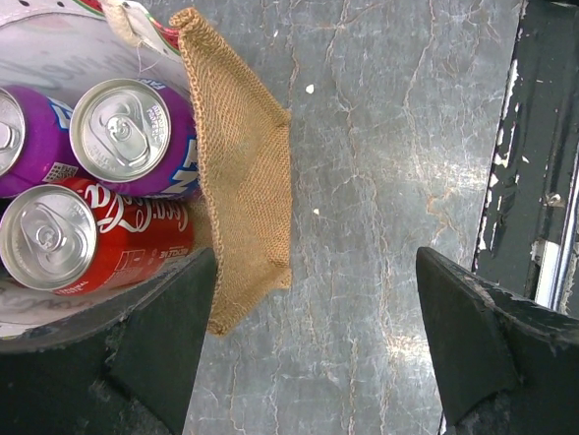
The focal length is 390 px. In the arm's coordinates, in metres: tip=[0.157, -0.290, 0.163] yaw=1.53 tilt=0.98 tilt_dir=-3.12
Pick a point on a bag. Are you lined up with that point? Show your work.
Bag: pixel (60, 45)
Where the gripper would land if it went straight down: (335, 248)
Offset right in the picture ≈ -0.154 m
Offset up in the picture ≈ 0.120 m
Picture right, in the arm's axes = (cos(yaw), sin(yaw)) = (cos(1.53), sin(1.53)) = (0.041, 0.999)
Picture up, in the arm's axes = (-sin(yaw), cos(yaw)) = (-0.999, 0.041)
Move = offset right × picture right + offset up × picture up = -0.154 × (0.041, 0.999) + 0.120 × (-0.999, 0.041) = (-0.126, -0.149) m
Goal = tip + move = (0.157, -0.290) + (-0.126, -0.149) = (0.031, -0.439) m
Distance to move = √((-0.126)² + (-0.149)²) = 0.195 m
Lined up (within 0.02 m)? 0.195 ≥ 0.02, so no
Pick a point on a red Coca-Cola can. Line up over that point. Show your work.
Red Coca-Cola can: pixel (75, 237)
Where the gripper would land if it went straight down: (335, 248)
Offset right in the picture ≈ -0.124 m
Offset up in the picture ≈ 0.008 m
Picture right, in the arm's axes = (cos(yaw), sin(yaw)) = (cos(1.53), sin(1.53)) = (0.041, 0.999)
Picture up, in the arm's axes = (-sin(yaw), cos(yaw)) = (-0.999, 0.041)
Move = offset right × picture right + offset up × picture up = -0.124 × (0.041, 0.999) + 0.008 × (-0.999, 0.041) = (-0.013, -0.124) m
Goal = tip + move = (0.157, -0.290) + (-0.013, -0.124) = (0.144, -0.414) m
Distance to move = √((-0.013)² + (-0.124)²) = 0.125 m
Lined up to begin with (within 0.02 m)? 0.125 ≥ 0.02, so no
